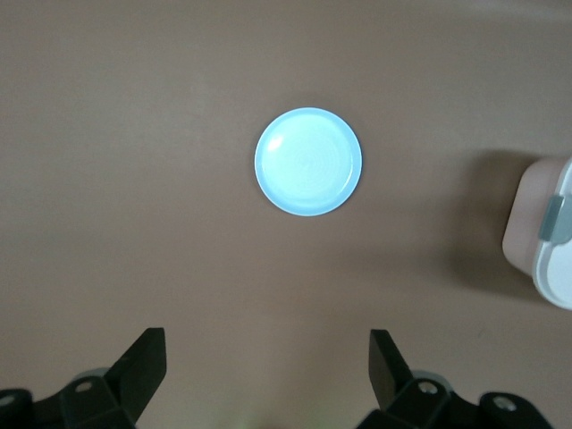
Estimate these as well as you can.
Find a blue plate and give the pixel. (308, 161)
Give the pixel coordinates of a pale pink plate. No pale pink plate visible.
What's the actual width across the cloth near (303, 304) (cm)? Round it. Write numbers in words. No cloth visible.
